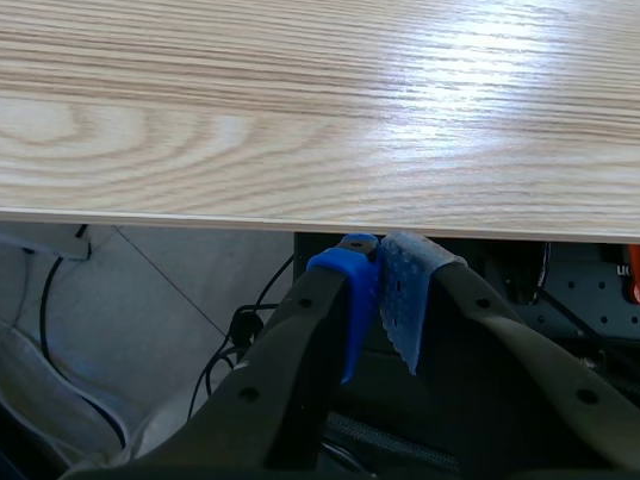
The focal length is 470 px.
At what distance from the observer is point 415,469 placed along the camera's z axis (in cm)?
34.4

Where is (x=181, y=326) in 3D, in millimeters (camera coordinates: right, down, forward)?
(-242, 153, 837)

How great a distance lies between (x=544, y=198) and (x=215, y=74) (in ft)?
0.400

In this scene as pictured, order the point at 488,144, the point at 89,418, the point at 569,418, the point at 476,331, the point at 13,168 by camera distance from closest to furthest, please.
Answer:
the point at 569,418, the point at 476,331, the point at 13,168, the point at 488,144, the point at 89,418

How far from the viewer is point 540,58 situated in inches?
6.72

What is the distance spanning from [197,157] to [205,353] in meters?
0.739

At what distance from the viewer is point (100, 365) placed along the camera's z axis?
2.672 feet

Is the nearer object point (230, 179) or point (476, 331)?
point (476, 331)

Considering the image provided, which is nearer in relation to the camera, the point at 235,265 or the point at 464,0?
the point at 464,0

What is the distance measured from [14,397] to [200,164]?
84.2 centimetres

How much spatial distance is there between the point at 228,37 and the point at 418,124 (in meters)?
0.071

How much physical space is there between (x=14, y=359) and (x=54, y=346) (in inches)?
2.46

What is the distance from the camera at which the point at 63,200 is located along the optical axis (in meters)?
0.144

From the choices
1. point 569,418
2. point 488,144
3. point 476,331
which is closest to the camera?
point 569,418

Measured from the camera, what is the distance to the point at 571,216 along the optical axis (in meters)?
0.164

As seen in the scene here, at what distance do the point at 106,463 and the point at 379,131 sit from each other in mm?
847

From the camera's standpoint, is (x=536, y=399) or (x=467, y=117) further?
(x=467, y=117)

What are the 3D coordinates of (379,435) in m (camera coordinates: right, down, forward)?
(0.044, 0.143, 0.341)

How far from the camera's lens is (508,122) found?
16.6cm

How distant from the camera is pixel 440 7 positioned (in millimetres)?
168

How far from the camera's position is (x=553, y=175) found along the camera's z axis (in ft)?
0.542

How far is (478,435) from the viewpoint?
0.084 meters

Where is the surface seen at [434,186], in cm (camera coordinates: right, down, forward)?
(3.9, -1.8, 15.9)
